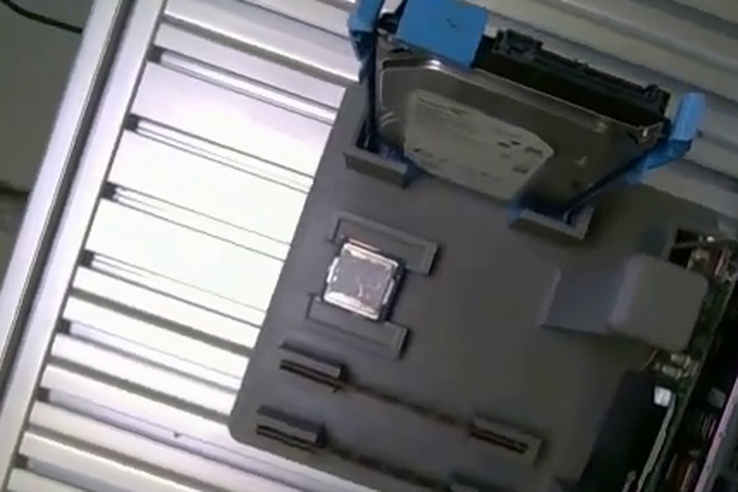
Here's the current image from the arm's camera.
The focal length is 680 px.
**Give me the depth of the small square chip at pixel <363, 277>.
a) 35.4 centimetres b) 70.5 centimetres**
a

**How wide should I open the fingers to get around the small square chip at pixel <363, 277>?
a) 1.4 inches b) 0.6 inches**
a

